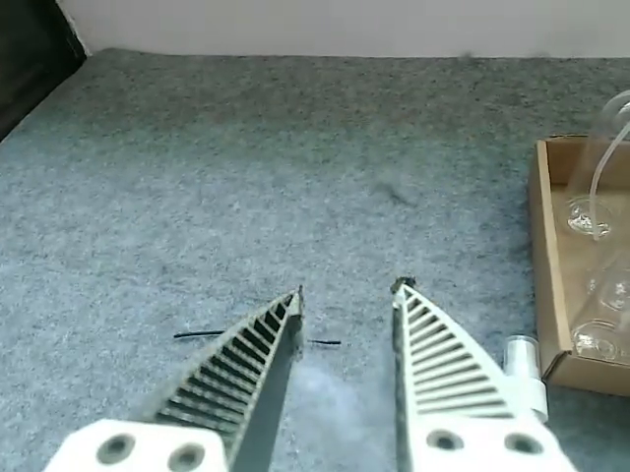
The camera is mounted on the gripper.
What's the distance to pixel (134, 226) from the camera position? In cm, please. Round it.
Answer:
37 cm
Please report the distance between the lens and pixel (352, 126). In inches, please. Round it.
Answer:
16 in
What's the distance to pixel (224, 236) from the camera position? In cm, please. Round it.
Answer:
34 cm
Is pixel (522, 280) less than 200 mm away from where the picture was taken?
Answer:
no
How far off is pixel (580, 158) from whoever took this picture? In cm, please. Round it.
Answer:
30 cm
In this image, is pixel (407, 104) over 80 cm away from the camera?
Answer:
no
